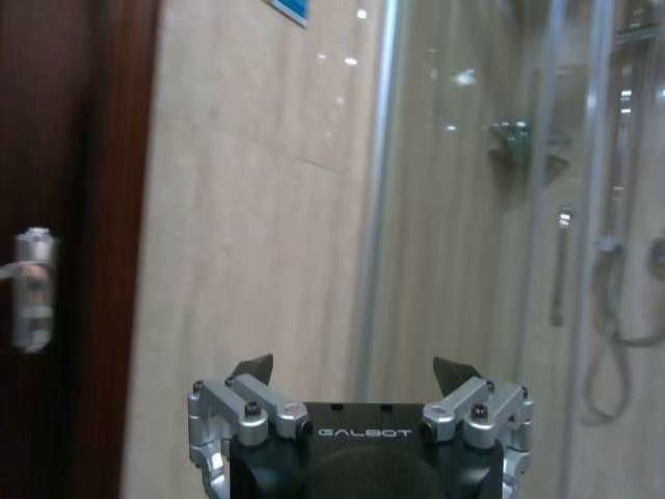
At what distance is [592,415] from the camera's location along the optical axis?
3.224 ft

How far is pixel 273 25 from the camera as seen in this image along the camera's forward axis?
26.97 inches

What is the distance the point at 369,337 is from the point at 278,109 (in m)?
0.449

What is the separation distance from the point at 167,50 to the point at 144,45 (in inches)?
1.70

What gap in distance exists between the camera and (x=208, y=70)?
60.5 centimetres

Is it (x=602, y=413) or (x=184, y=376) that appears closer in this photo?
(x=184, y=376)

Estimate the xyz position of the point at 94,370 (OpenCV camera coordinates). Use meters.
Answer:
(-0.365, 0.133, 0.499)

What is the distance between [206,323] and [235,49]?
38.9 centimetres

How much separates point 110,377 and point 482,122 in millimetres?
749

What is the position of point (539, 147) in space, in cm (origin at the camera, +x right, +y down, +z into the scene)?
(35.3, -13.8, 58.9)

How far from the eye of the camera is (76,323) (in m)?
0.525

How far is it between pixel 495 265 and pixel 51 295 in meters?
0.768

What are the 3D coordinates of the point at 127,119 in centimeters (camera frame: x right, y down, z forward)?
(-32.2, -15.2, 51.2)

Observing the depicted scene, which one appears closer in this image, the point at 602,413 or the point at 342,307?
the point at 342,307

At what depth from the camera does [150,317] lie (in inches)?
21.99

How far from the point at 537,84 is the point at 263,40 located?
51.7cm

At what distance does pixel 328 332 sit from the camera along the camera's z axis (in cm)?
80.4

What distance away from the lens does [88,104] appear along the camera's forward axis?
0.570m

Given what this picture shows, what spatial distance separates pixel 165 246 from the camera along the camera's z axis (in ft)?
1.868

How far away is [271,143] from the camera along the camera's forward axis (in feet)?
2.265

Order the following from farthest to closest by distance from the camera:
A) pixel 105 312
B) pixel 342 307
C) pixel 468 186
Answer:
pixel 342 307
pixel 468 186
pixel 105 312

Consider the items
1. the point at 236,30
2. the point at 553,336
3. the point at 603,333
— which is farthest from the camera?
the point at 603,333

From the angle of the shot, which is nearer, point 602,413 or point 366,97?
point 366,97
